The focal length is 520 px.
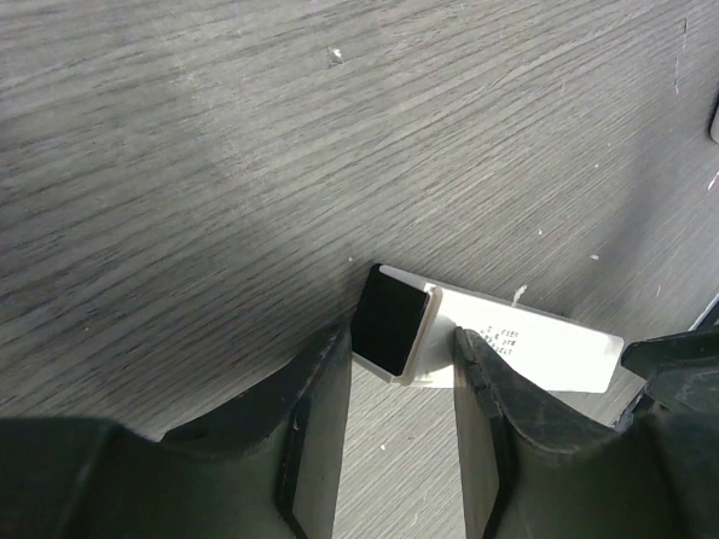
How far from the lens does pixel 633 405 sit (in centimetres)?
38.5

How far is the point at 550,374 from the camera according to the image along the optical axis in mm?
198

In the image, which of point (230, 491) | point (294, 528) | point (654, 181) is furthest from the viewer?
point (654, 181)

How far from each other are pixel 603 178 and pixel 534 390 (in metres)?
0.17

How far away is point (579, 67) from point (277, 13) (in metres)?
0.13

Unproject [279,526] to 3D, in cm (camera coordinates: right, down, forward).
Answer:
(-1.0, 3.3, 6.7)

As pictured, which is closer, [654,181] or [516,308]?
[516,308]

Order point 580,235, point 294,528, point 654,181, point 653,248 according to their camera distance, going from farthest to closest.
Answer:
point 653,248, point 654,181, point 580,235, point 294,528

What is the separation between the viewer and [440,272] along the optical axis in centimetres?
17.4

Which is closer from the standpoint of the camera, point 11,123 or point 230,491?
point 230,491

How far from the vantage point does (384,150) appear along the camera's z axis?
140 mm

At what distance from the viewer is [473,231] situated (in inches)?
7.02

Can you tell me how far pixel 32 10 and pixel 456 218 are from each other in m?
0.12

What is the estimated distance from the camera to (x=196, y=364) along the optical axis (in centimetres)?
12.6

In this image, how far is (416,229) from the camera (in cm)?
15.9

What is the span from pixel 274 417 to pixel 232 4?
0.08 meters

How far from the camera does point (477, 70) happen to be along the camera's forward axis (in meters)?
0.15

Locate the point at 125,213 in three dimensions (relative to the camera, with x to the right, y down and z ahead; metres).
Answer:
(-0.045, -0.011, 0.104)

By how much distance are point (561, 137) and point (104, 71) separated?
0.521 feet

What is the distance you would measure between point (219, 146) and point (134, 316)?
0.129ft

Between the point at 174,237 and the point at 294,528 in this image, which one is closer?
the point at 294,528

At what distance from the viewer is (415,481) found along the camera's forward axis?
0.683 ft

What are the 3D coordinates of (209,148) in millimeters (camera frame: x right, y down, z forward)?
(-31, -25, 110)
